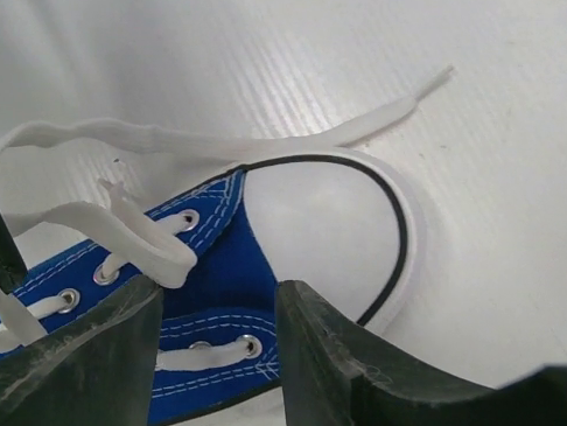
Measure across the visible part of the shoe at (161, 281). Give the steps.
Physical span ≈ 12.8 cm
Edge pixels: (141, 126), (179, 421)
Apparent span = √((179 - 141)² + (421 - 126)²) = 297 px
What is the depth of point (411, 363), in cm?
8.8
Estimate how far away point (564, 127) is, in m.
0.192
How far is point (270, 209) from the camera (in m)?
0.175
